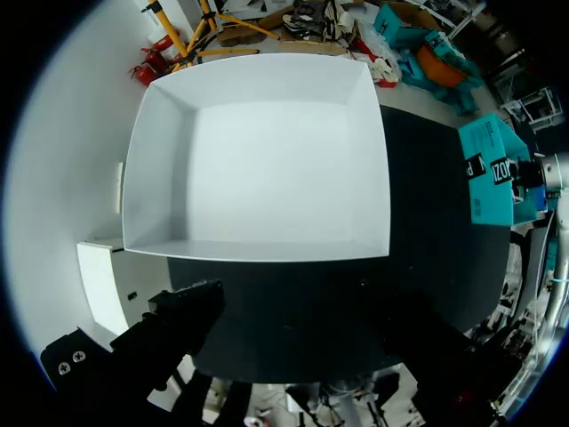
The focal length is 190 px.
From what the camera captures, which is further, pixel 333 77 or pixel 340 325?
pixel 340 325

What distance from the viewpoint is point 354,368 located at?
0.350 m

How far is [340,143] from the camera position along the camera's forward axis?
0.344m

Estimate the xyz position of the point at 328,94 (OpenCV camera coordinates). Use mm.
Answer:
(78, -249, 314)

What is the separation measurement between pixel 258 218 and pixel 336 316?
0.257 metres

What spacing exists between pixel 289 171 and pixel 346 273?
0.739 feet

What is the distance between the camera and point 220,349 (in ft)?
1.142

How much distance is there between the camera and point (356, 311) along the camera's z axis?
0.348 meters

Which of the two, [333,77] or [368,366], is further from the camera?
[368,366]

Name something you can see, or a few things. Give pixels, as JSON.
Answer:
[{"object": "white box", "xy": [259, 252]}]

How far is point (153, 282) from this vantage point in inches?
33.59

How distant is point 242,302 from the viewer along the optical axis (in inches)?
13.61

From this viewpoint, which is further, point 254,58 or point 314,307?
point 314,307

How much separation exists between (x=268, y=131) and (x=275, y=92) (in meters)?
0.085

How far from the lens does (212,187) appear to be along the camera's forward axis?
342 mm

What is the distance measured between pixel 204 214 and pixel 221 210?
0.130 ft

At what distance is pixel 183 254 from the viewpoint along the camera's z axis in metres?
0.212

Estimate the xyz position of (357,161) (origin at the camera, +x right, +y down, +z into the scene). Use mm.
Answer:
(119, -99, 303)
